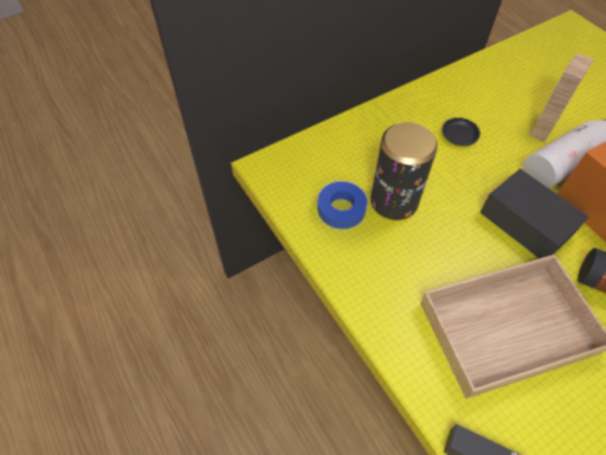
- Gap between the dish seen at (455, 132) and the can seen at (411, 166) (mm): 106
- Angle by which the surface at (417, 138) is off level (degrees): 0
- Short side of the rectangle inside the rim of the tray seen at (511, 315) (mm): 112
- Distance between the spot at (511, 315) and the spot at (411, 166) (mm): 213
